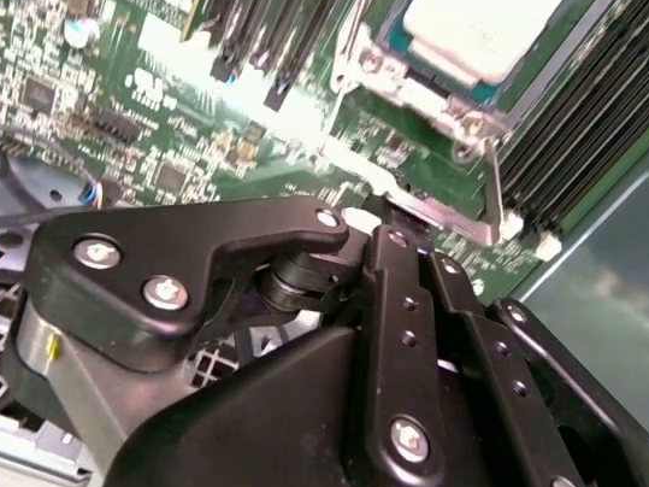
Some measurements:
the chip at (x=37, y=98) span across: 1.2 cm
